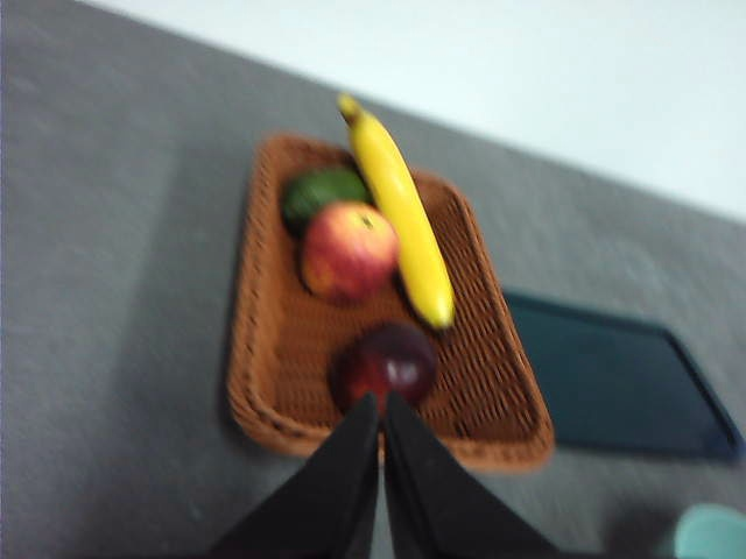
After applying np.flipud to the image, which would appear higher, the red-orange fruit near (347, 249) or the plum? The plum.
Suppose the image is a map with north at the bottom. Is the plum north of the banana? Yes.
